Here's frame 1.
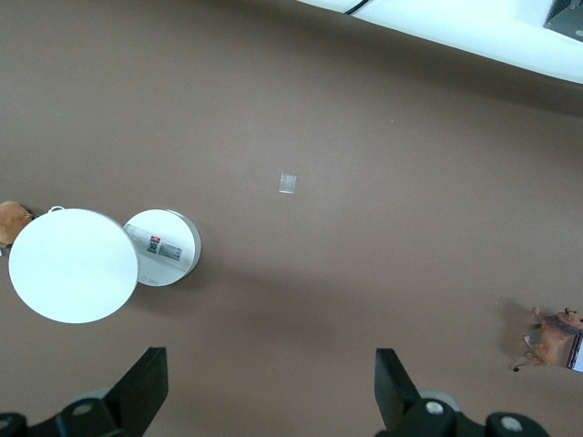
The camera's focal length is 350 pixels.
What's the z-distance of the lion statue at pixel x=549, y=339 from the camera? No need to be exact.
0.54 metres.
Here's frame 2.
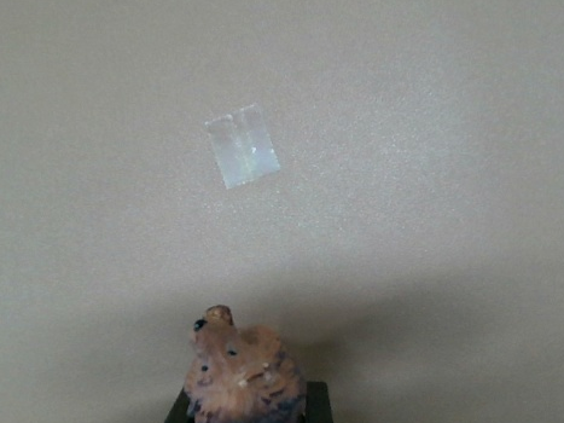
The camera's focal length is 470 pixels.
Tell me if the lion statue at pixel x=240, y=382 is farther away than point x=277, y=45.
No.
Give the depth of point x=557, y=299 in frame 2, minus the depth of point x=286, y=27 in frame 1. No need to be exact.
-0.37 metres.
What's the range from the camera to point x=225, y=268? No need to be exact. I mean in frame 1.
0.57 metres.
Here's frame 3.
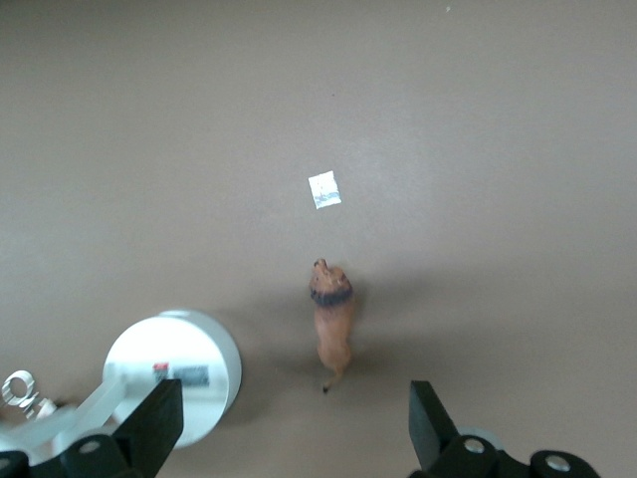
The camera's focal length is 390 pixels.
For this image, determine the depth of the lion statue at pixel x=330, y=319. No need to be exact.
0.31 metres.
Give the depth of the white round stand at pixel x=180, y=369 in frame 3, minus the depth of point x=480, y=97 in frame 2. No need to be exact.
0.15 metres.
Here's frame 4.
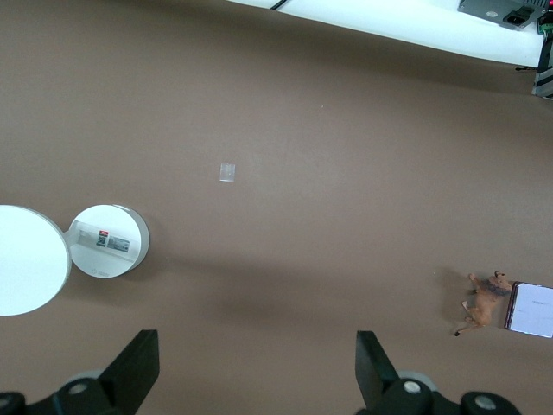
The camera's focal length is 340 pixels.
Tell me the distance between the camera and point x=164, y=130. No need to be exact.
0.56 metres.
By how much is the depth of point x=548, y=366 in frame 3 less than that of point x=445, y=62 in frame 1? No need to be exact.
0.22 metres.
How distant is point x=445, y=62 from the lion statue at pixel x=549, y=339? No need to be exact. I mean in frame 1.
0.46 metres.
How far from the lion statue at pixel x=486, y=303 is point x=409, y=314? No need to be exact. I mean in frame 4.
0.12 metres.
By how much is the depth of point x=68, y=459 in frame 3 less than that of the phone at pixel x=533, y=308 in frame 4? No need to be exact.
0.48 metres.
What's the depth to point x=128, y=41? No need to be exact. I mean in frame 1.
0.55 metres.
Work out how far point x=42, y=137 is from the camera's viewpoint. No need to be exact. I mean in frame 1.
0.56 metres.
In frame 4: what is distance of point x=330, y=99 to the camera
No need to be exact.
0.57 metres.
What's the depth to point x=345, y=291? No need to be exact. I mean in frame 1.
0.57 metres.
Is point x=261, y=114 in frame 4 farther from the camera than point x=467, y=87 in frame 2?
Yes.
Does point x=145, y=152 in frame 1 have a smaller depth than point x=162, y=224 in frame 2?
No.
